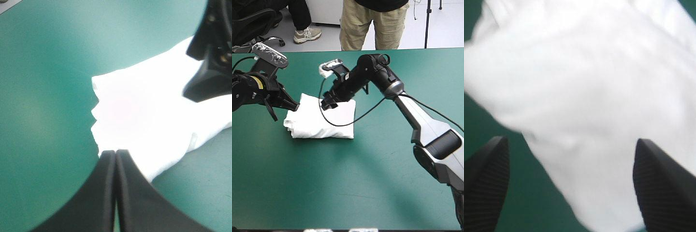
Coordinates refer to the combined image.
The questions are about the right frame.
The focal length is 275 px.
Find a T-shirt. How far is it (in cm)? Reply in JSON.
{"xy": [602, 92], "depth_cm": 25.3}
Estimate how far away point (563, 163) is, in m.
0.25
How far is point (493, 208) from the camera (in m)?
0.10
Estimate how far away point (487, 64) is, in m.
0.30
